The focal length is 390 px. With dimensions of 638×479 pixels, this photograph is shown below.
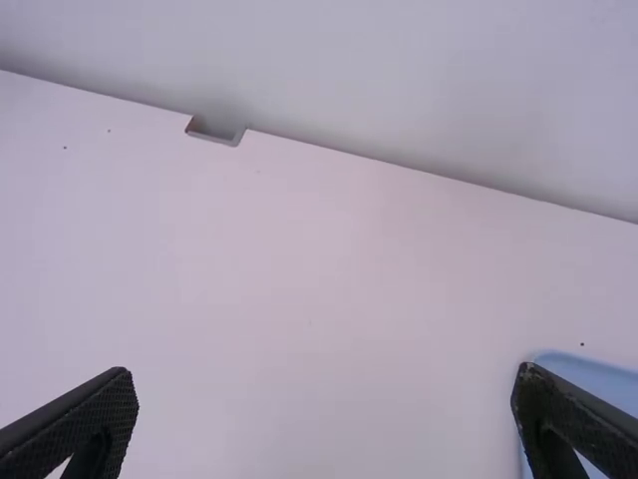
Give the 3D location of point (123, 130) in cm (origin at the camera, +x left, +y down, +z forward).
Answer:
(22.3, -12.9, 43.9)

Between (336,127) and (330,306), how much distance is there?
0.710 ft

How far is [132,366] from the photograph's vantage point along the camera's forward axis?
1.017 ft

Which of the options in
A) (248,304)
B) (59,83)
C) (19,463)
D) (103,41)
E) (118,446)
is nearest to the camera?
(19,463)

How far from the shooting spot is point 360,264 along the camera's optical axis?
1.235ft

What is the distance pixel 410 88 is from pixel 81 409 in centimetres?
39.1

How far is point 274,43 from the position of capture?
386 mm

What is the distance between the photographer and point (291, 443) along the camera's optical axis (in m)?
0.29

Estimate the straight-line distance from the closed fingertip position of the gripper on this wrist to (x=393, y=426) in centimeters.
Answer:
24.3

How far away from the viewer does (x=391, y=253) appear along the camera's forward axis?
0.39m

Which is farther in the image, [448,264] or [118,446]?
[448,264]

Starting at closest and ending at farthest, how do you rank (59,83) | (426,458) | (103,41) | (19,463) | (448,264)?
(19,463) → (426,458) → (448,264) → (103,41) → (59,83)

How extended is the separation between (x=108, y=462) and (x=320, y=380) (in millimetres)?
246

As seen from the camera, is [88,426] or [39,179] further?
[39,179]

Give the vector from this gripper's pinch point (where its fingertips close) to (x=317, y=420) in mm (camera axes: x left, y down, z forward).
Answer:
(3, 102, 207)

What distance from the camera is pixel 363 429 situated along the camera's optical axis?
0.30m

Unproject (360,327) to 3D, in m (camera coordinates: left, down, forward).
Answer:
(-0.035, 0.073, 0.344)

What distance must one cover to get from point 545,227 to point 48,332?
0.49 m

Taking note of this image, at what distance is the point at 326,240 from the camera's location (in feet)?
1.27

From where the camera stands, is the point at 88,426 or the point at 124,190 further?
the point at 124,190

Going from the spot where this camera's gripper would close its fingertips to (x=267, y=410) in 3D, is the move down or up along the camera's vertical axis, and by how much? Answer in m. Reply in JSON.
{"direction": "down", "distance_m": 0.094}

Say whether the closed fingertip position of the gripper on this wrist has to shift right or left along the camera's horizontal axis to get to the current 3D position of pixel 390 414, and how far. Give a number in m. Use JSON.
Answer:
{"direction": "right", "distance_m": 0.055}

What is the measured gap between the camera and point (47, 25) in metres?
0.43

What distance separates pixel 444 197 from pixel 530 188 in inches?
4.52

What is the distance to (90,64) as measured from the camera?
464mm

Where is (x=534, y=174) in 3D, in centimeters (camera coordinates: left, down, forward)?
(-24.2, -7.9, 43.7)

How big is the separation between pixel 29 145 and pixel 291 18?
1.014ft
